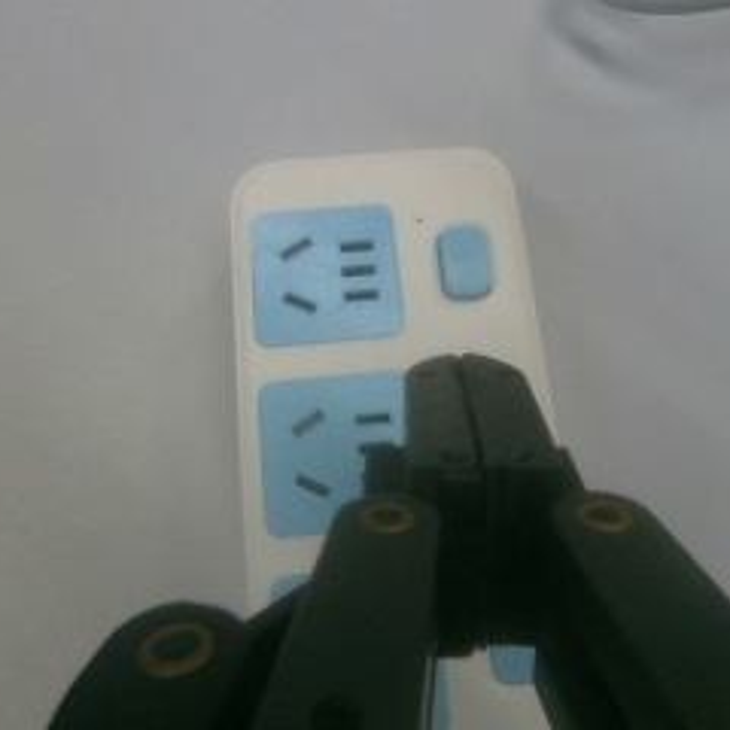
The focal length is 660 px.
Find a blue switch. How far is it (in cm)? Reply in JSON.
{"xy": [463, 260], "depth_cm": 15.9}
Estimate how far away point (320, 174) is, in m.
0.165
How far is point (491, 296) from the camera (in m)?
0.158
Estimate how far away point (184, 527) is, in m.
0.169
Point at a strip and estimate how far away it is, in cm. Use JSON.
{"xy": [366, 184], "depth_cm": 16.4}
